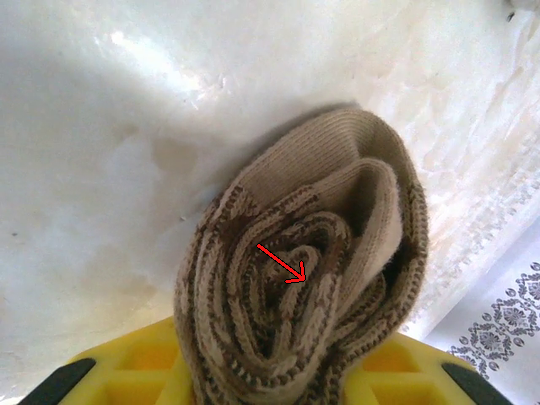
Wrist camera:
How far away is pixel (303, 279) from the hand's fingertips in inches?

Approximately 1.3 inches.

